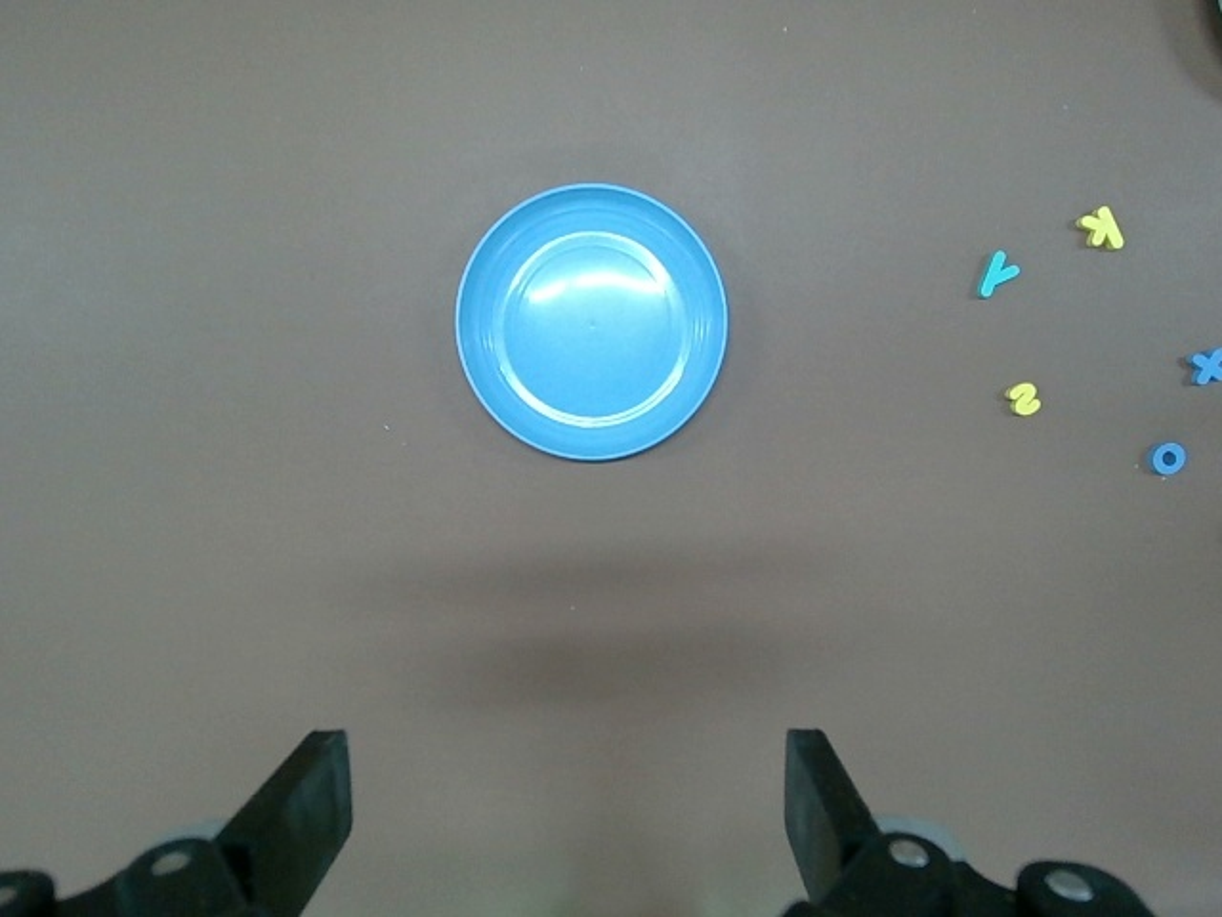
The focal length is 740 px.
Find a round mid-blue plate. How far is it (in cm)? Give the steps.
Location: (592, 323)
Edge pixels: (591, 184), (591, 459)
Size in pixels = 459 - 184 = 275 px
True size ≈ 19.9 cm
Distance = focal length × true size / size in pixels = 740 × 19.9 / 275 = 53.5 cm
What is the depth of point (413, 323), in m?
0.56
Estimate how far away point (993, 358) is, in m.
0.56
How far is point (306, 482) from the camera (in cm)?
57.4
